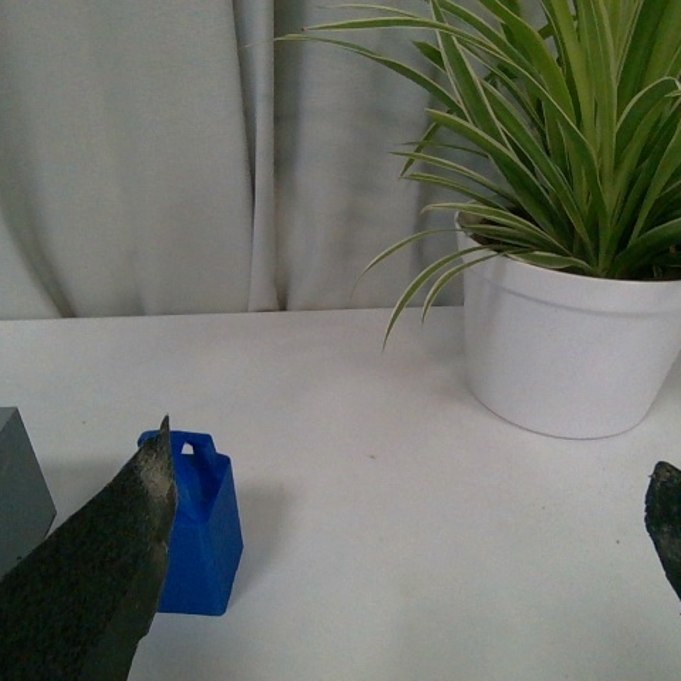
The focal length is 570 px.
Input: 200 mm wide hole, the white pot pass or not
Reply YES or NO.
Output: YES
